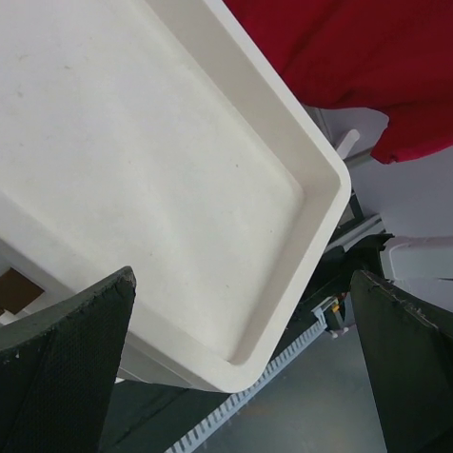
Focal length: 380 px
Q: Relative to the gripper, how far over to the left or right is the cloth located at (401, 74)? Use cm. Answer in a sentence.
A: The side-to-side move that centers the gripper on the cloth located at (401, 74) is 18.9 centimetres to the right.
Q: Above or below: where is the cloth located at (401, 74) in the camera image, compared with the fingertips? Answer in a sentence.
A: The cloth located at (401, 74) appears above the fingertips in the camera image.
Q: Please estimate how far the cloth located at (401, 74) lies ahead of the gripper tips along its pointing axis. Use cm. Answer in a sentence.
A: In the pointing direction, the distance still to close between the jaws and the cloth located at (401, 74) is 36.0 centimetres.
